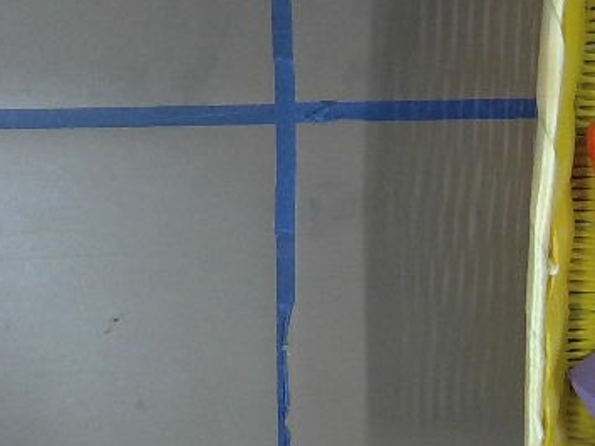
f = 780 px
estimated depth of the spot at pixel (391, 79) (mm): 386
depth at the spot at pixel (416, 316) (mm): 418
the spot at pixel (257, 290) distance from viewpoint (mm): 413
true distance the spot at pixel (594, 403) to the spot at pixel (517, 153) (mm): 131
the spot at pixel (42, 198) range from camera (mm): 398
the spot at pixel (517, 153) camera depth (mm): 396
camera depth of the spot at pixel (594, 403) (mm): 390
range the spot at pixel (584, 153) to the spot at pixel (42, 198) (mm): 270
